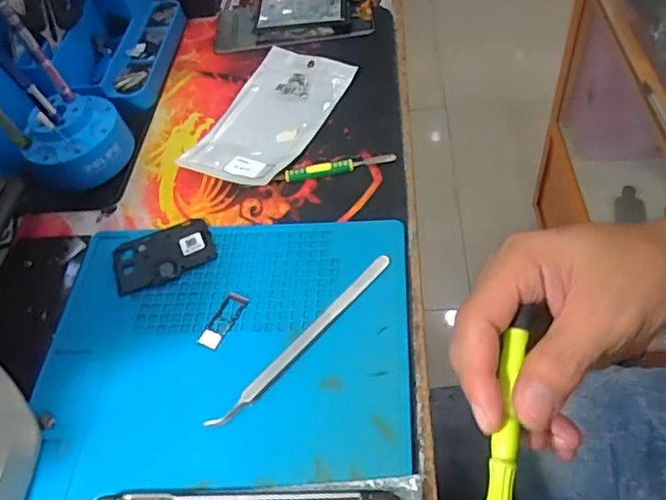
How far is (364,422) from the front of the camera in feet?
1.096

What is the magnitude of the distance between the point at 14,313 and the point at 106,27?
0.286 metres

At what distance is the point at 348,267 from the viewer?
39.4 cm

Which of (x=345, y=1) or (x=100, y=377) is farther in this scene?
(x=345, y=1)

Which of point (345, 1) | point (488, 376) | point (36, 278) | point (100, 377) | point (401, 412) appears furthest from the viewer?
point (345, 1)

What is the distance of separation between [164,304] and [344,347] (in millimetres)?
128

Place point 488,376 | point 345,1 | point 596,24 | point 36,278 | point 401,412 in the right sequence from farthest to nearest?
point 596,24, point 345,1, point 36,278, point 401,412, point 488,376

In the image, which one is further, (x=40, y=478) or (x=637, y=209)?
(x=637, y=209)

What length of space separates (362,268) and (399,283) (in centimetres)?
2.8

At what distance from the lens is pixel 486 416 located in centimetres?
22.9

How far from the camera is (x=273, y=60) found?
51.9 cm

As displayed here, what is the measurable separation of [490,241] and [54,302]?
1.149 metres

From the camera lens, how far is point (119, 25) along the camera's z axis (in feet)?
1.765

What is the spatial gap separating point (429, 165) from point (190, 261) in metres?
1.097

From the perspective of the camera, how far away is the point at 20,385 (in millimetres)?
374

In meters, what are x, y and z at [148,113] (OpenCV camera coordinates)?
(-0.160, -0.120, 0.503)

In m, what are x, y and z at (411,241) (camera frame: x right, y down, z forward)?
(0.056, -0.007, 0.404)

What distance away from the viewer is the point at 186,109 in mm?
510

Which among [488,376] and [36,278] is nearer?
[488,376]

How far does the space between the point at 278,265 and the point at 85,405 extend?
5.64 inches

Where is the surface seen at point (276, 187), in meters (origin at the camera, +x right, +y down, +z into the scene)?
(-0.043, -0.049, 0.445)

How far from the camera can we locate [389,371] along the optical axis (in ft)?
1.147

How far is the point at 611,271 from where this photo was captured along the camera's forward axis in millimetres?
240
